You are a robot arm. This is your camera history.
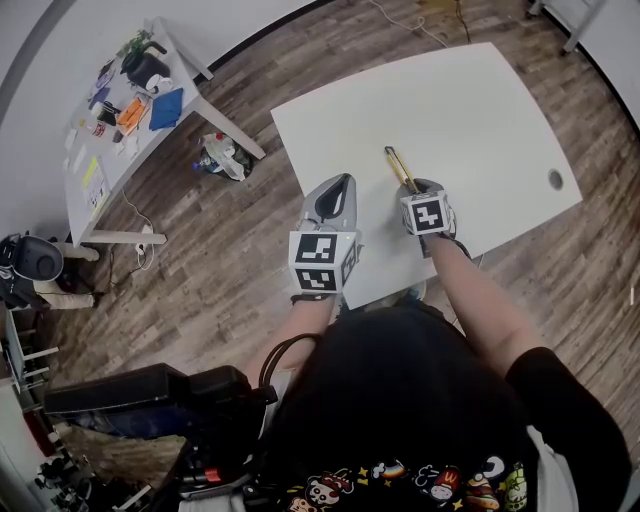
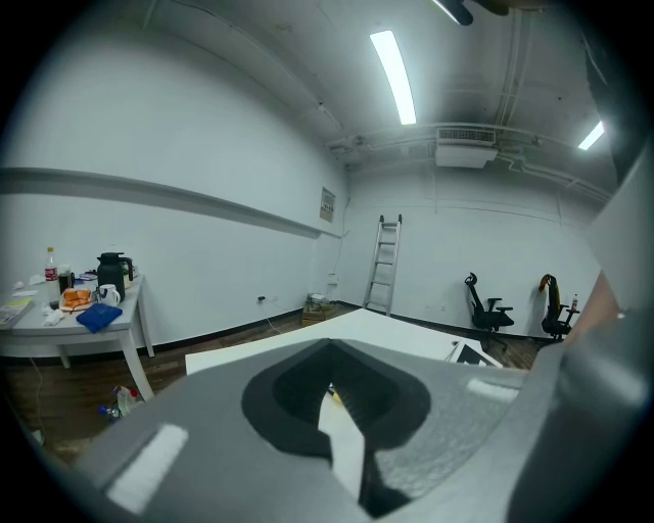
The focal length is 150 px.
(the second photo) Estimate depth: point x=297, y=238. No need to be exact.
2.3 m.
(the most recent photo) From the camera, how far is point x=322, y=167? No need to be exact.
2.4 m.
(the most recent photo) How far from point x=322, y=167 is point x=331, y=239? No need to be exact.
1.3 m.
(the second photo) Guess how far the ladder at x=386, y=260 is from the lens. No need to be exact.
2.6 m.
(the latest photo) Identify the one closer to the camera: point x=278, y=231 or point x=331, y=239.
Point x=278, y=231.
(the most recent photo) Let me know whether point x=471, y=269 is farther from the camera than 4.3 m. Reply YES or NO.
NO.
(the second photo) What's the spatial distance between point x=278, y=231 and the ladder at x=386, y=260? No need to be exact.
1.8 m.
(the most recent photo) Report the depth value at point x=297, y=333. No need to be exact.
0.6 m.
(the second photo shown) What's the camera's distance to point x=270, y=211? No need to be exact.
1.7 m.
